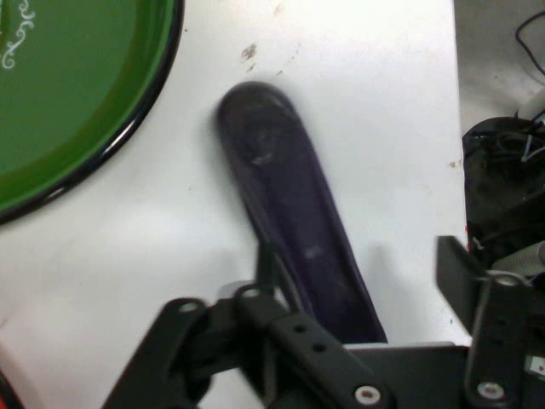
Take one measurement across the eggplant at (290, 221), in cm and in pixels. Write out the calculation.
Physical size ≈ 3.9 cm
Endpoints: (256, 234), (335, 204)
Size in pixels = √((335 - 256)² + (234 - 204)²) = 85 px
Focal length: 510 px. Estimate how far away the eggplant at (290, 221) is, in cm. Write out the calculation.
Depth = focal length × physical size / size in pixels = 510 × 3.9 / 85 = 23.4 cm
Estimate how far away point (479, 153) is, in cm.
71.0
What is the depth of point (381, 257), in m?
0.24
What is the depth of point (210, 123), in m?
0.26
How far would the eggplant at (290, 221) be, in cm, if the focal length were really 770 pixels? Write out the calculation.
Depth = focal length × physical size / size in pixels = 770 × 3.9 / 85 = 35.3 cm
